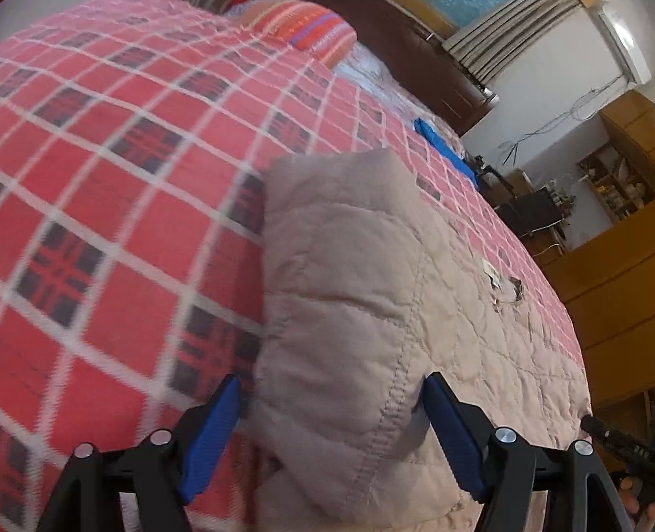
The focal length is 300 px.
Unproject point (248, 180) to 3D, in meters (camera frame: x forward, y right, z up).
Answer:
(0.172, -0.048, 0.053)

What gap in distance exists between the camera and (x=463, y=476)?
0.064 m

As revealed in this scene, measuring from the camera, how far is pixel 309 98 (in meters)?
0.281

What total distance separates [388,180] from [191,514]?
0.585ft

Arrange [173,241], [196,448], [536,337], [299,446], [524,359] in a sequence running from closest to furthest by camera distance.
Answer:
[196,448], [299,446], [173,241], [524,359], [536,337]

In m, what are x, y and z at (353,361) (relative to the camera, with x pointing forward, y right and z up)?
(0.098, 0.009, -0.033)

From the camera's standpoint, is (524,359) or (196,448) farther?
(524,359)

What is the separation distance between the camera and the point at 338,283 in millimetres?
116

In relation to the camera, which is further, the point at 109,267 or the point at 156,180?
the point at 156,180

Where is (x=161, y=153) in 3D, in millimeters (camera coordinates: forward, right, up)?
(143, -96, 68)

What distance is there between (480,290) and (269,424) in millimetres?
242

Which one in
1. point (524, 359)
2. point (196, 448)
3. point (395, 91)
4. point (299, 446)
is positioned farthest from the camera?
point (395, 91)

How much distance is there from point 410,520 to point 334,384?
0.239 ft

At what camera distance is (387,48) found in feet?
5.446

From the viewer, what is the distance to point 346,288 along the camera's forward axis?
114 mm

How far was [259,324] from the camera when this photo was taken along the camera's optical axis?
133 mm

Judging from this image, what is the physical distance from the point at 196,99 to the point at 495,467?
10.36 inches

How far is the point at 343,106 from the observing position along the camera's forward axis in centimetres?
31.8

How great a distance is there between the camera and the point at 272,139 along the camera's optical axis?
8.08 inches

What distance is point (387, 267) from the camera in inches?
4.70

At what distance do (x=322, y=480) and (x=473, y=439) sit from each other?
0.183ft

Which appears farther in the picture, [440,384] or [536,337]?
[536,337]

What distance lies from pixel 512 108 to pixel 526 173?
0.645m
